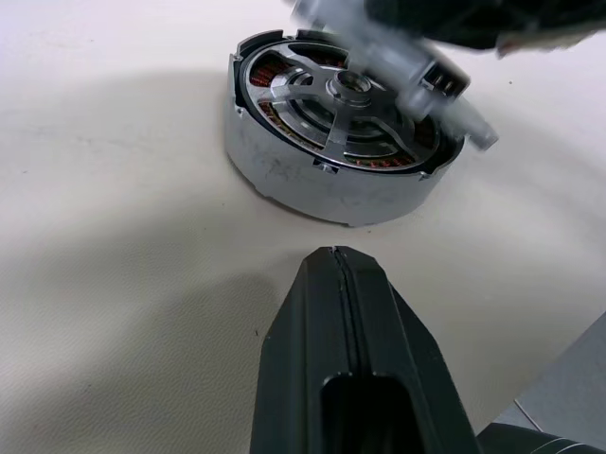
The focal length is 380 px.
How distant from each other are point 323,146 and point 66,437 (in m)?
0.097

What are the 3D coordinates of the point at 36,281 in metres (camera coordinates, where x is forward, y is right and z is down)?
(0.093, -0.066, 0.013)

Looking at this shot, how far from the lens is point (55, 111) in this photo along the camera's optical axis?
0.416ft

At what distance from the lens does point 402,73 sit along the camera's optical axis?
0.106 meters

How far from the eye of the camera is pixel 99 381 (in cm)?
8.3

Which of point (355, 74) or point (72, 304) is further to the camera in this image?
point (355, 74)

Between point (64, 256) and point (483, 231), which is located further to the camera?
point (483, 231)

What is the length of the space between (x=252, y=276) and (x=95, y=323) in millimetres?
41

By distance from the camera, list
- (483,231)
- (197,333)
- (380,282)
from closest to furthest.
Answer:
(380,282), (197,333), (483,231)

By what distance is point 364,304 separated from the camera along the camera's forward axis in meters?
0.067

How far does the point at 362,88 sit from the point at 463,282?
0.252ft

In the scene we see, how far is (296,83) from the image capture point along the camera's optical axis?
13.3 cm

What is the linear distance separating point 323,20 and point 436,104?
0.042m

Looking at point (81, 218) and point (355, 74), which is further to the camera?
point (355, 74)

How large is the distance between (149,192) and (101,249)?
2.4cm

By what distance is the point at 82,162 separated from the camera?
0.387 ft

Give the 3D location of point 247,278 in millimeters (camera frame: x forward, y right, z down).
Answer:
(107, -16, 14)

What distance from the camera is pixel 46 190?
4.27 inches

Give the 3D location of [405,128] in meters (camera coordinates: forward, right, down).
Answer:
(0.130, 0.036, -0.035)

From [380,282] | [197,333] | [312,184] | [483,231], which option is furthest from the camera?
[483,231]

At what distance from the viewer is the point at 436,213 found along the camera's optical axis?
5.73 inches

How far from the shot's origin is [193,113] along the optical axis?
0.142m

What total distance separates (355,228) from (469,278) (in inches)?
1.69
